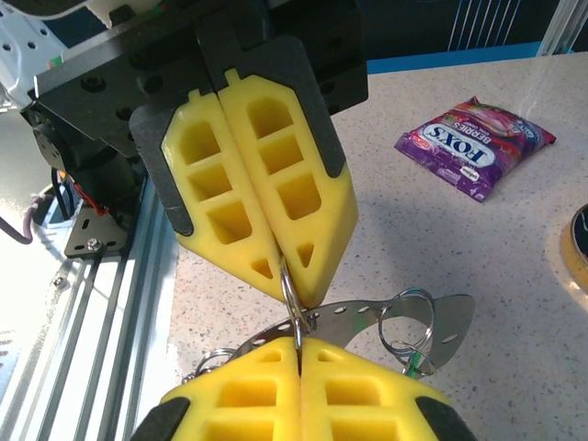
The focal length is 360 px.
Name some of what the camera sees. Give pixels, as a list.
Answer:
- green tag (416,363)
- flat silver key (358,317)

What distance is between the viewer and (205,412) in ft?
0.196

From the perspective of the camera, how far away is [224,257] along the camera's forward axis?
0.324 feet

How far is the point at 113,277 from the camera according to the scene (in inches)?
14.91

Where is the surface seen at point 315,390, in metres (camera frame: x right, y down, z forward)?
(0.004, 0.031, 0.066)

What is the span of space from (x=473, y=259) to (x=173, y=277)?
0.312 m

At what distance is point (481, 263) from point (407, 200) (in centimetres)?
10.8

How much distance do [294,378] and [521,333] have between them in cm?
32.2

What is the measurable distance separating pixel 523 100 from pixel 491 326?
409 mm

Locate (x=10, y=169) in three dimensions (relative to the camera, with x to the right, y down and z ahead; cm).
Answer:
(-41.1, -7.9, 51.4)

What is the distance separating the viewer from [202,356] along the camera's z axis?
1.038 feet

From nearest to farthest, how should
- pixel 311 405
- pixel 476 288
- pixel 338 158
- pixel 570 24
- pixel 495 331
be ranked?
pixel 311 405, pixel 338 158, pixel 495 331, pixel 476 288, pixel 570 24

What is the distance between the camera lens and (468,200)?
1.382ft

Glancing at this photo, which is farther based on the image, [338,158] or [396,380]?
[338,158]

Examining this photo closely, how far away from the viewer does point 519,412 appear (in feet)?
0.896

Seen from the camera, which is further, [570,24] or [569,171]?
[570,24]

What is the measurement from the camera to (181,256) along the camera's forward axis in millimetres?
390

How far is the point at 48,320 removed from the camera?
0.348m
